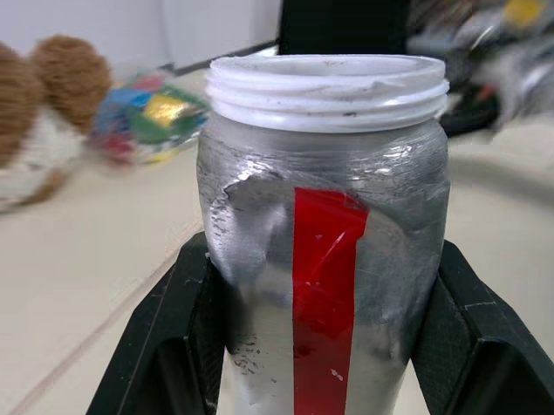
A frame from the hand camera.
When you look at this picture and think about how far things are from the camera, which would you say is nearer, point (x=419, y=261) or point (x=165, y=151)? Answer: point (x=419, y=261)
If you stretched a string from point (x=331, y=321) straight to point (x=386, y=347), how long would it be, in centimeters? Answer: 1.5
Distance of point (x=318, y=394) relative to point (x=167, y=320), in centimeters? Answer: 3.7
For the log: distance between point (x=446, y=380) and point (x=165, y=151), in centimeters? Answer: 39.2
